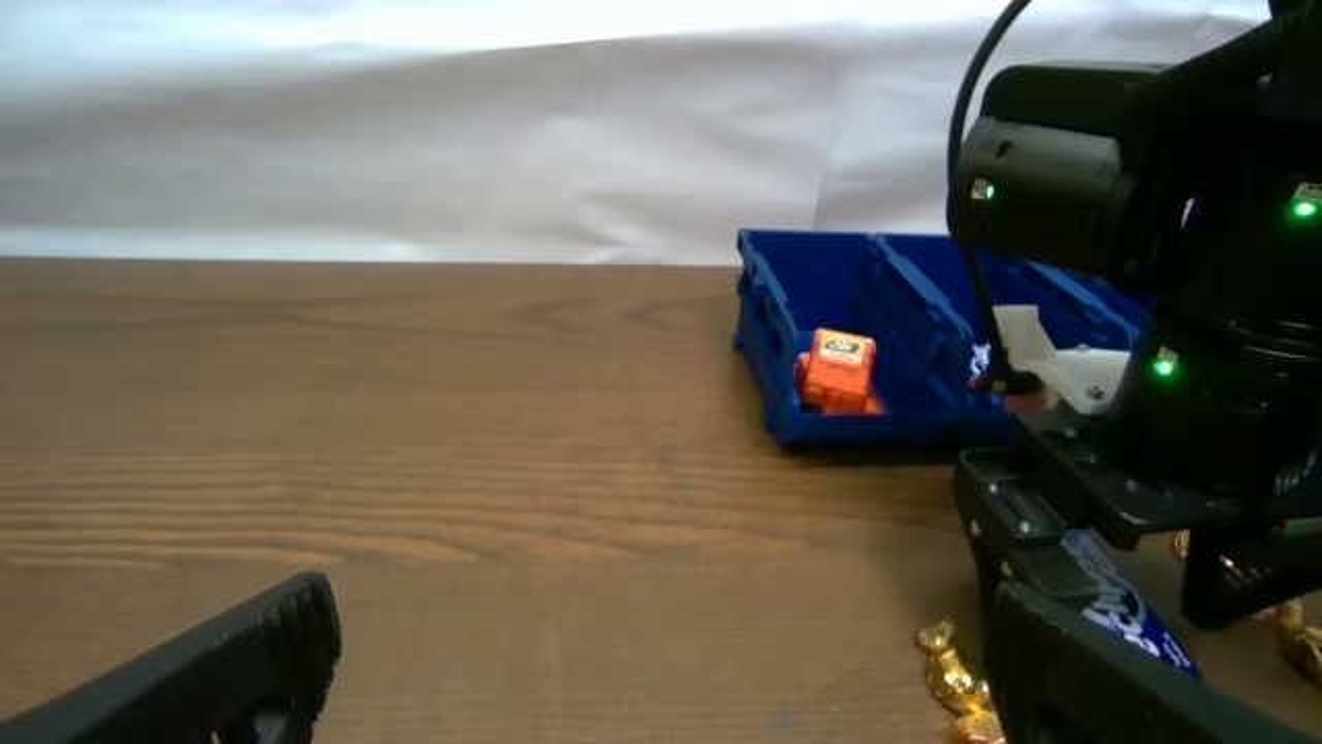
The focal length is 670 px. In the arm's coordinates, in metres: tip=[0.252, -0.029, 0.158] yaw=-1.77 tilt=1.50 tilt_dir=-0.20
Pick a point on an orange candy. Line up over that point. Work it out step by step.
Orange candy: pixel (839, 373)
Going straight down, the gripper lands: below the image
Error right in the image ≈ 0.101 m
Error up in the image ≈ 0.277 m
Image right, in the arm's axes = (cos(yaw), sin(yaw)) = (cos(-1.77), sin(-1.77)) = (-0.198, -0.980)
Image up, in the arm's axes = (-sin(yaw), cos(yaw)) = (0.980, -0.198)
Move = error right * image right + error up * image up = 0.101 * (-0.198, -0.980) + 0.277 * (0.980, -0.198) = (0.251, -0.154) m
Goal = tip + move = (0.252, -0.029) + (0.251, -0.154) = (0.503, -0.183) m
Distance to move = sqrt(0.251^2 + (-0.154)^2) = 0.294 m
Lined up before moving (within 0.02 m)? 0.294 >= 0.02, so no
